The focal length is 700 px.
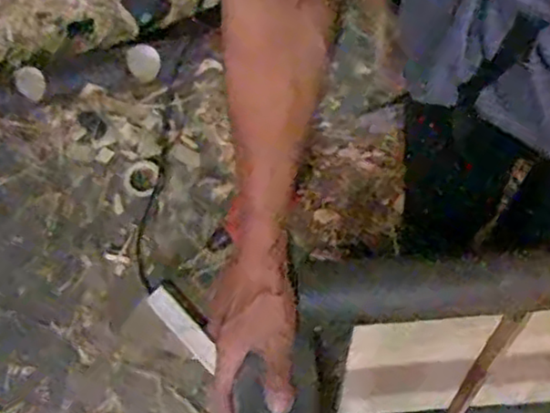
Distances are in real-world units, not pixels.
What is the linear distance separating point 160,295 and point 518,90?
85.2 cm

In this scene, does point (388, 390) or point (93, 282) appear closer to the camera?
point (388, 390)

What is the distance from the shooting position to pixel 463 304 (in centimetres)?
63.0

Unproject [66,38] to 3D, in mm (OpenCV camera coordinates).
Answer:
(-383, -309, 1348)

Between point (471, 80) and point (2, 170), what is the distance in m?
1.032

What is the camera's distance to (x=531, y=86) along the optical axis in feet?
1.577

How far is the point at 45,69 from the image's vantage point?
4.421ft

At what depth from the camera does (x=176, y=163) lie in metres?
1.305

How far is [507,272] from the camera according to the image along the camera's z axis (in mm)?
606

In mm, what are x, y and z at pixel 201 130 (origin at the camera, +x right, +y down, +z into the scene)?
(-130, -137, 1312)

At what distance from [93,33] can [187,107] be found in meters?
0.225

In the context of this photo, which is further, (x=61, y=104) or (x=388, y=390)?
(x=61, y=104)

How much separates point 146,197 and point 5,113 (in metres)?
0.306

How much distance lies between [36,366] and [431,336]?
0.724m

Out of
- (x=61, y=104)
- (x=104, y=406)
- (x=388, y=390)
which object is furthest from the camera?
(x=61, y=104)

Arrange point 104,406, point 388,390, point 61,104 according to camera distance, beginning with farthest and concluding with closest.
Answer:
point 61,104 > point 104,406 > point 388,390

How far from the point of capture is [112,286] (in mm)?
1260

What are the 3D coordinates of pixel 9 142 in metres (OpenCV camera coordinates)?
(-0.481, -0.115, 1.329)

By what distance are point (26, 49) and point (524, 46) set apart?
3.638 ft

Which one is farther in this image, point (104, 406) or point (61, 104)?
point (61, 104)

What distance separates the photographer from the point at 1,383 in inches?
47.59

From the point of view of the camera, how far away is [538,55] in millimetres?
453

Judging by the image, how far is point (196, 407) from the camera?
1175mm
